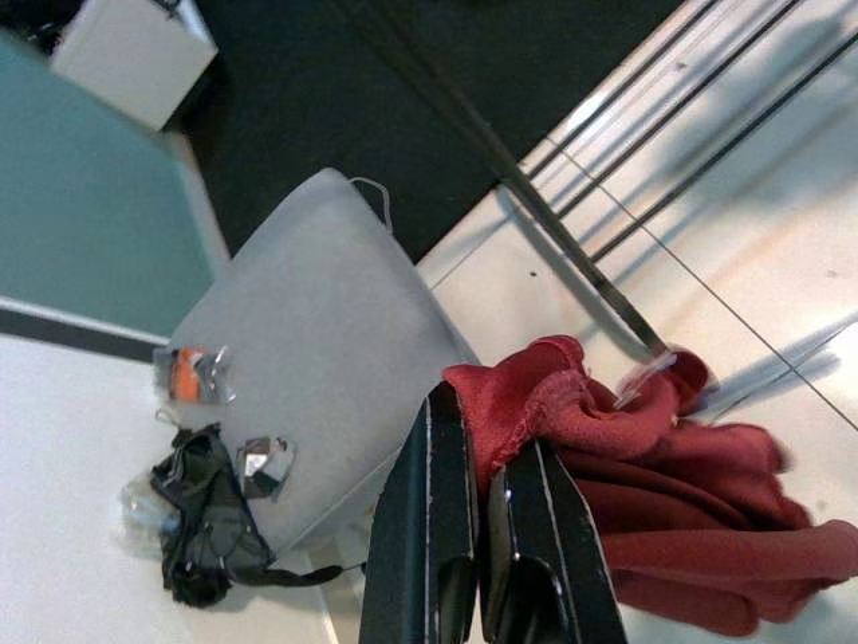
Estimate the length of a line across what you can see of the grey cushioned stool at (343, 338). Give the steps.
Physical size ≈ 44.6 cm
Endpoints: (221, 430), (421, 280)
Apparent size = √((421 − 221)² + (430 − 280)²) = 250 px
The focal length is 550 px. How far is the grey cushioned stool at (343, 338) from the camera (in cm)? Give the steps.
Distance = focal length × physical size / apparent size = 550 × 44.6 / 250 = 98.1 cm
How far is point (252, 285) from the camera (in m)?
1.03
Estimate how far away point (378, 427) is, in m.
0.80
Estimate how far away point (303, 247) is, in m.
0.98
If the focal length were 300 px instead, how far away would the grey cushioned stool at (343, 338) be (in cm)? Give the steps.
Distance = focal length × physical size / apparent size = 300 × 44.6 / 250 = 53.5 cm
